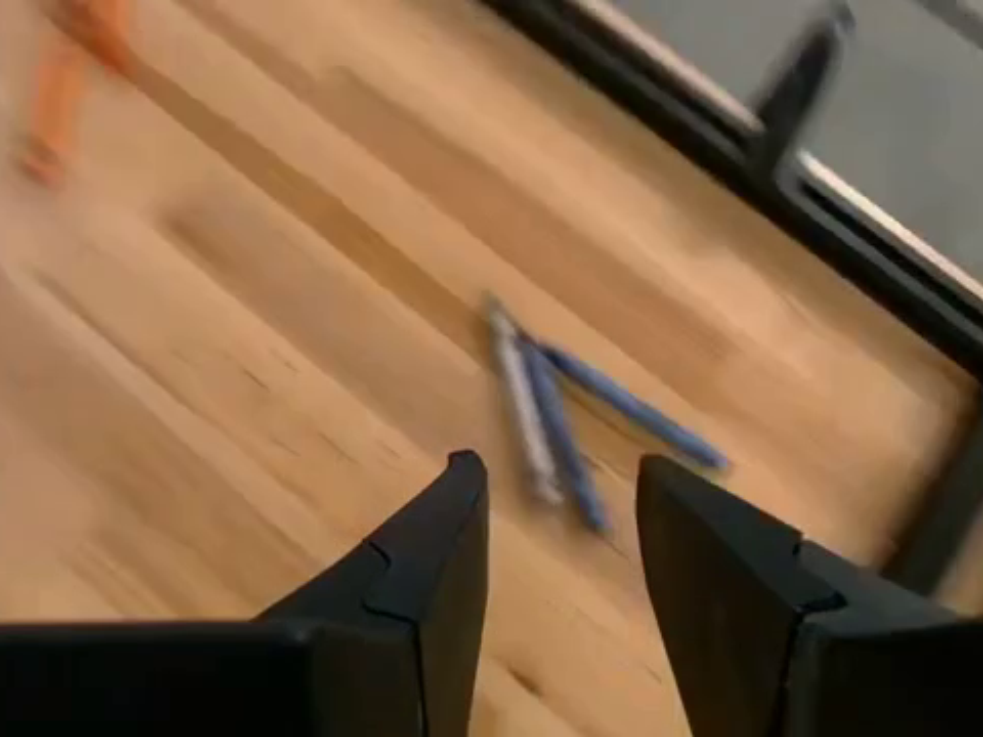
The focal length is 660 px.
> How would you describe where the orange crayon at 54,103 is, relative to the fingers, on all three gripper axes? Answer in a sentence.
The move that takes the tool tip to the orange crayon at 54,103, in its own frame, is 21.2 cm to the left, 6.4 cm up and 21.4 cm forward.
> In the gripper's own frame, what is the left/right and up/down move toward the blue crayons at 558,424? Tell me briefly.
It's 0.8 cm to the right and 6.2 cm down.
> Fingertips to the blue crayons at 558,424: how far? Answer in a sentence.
From the end effector fingertips to the blue crayons at 558,424 it is 16.6 cm.
